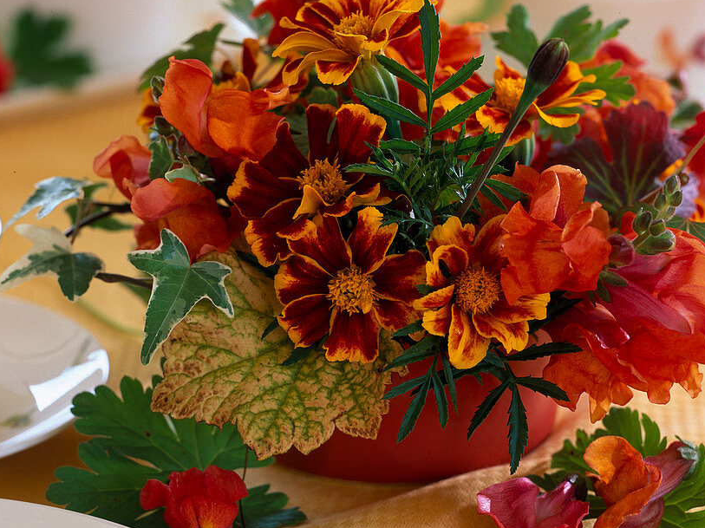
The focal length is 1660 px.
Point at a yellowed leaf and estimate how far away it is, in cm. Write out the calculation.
Location: (260, 379)
Edge pixels: (167, 341), (381, 415)
Span in pixels = √((381 - 167)² + (415 - 341)²) = 226 px
Actual span ≈ 6.3 cm
Depth = focal length × actual span / span in pixels = 1660 × 6.3 / 226 = 46.3 cm
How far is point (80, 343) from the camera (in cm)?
56.6
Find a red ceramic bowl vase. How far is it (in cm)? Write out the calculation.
Location: (430, 440)
Edge pixels: (279, 462), (554, 408)
Span in pixels = √((554 - 279)² + (462 - 408)²) = 280 px
Actual span ≈ 8.5 cm
Depth = focal length × actual span / span in pixels = 1660 × 8.5 / 280 = 50.4 cm
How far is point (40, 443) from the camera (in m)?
0.533
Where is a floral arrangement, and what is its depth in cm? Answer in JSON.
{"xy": [399, 231], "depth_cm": 46.3}
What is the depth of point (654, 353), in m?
0.450
